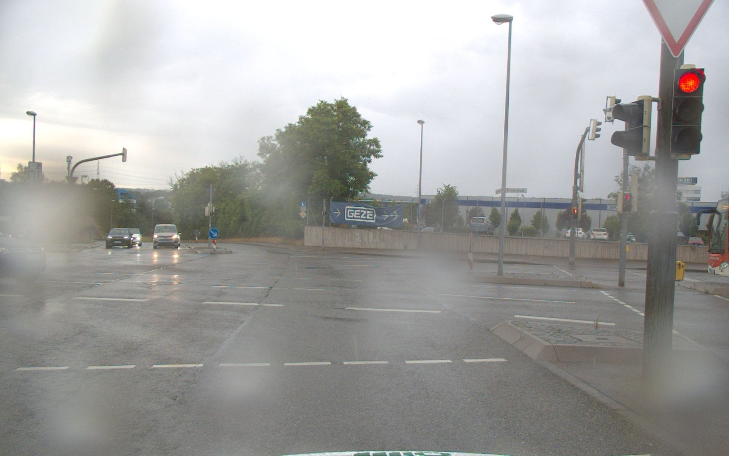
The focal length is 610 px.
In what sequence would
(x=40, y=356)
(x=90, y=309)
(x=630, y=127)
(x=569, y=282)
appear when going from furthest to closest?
(x=569, y=282), (x=90, y=309), (x=40, y=356), (x=630, y=127)

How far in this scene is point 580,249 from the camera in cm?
3393

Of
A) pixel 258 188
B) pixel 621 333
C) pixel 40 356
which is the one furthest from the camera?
pixel 258 188

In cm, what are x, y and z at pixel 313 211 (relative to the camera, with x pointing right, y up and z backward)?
(-476, 104, -5088)

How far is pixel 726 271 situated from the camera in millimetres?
20417

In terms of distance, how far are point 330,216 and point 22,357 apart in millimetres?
38216

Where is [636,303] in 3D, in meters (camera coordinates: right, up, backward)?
(6.09, -1.73, -14.04)

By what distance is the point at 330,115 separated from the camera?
1918 inches

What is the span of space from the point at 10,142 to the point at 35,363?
35922mm

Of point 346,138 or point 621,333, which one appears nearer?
point 621,333

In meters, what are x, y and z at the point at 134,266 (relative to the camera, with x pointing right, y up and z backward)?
(-9.11, -1.58, -23.69)

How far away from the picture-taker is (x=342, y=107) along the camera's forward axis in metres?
48.4

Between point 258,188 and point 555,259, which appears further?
point 258,188

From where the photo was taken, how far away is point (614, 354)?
7.42m

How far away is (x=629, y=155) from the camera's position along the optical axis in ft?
21.4

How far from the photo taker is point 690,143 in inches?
238

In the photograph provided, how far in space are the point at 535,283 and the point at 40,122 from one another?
3271cm

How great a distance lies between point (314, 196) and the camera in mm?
55207

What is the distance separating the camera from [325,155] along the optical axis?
54.0 m

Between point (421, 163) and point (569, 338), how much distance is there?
31885 mm

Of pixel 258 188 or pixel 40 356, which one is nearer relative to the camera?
pixel 40 356

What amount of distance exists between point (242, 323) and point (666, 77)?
672 centimetres

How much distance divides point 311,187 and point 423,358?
41.5 meters
